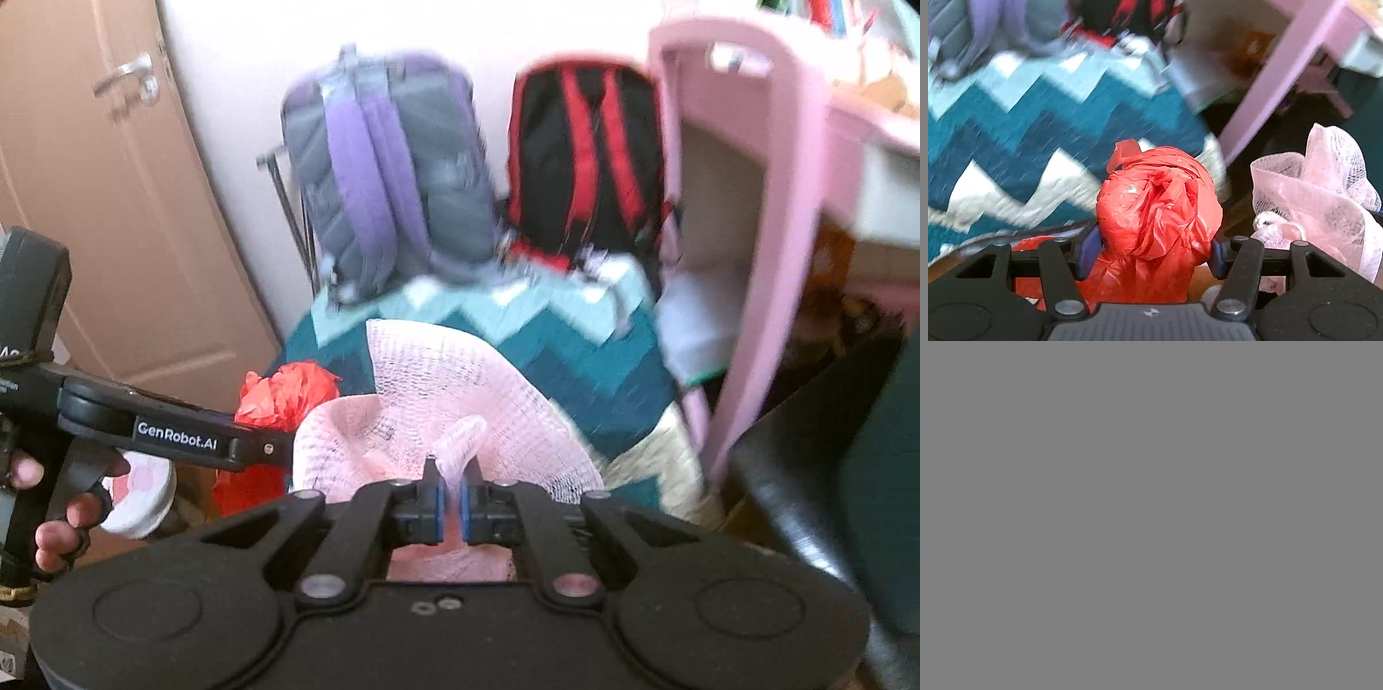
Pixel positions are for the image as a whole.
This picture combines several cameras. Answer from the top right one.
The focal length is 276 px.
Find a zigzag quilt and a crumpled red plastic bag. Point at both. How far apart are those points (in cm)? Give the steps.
Zigzag quilt: pixel (1025, 143), depth: about 42.3 cm
Crumpled red plastic bag: pixel (1157, 206), depth: about 12.2 cm
Difference in the image plane: about 21.5 cm
Depth difference = 42.3 - 12.2 = 30.1 cm
Total distance = sqrt(difference in the image plane^2 + depth difference^2) = sqrt(21.5^2 + 30.1^2) = 37.0 cm
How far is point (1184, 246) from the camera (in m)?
0.12
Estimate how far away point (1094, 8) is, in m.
0.57
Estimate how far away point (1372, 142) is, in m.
0.34
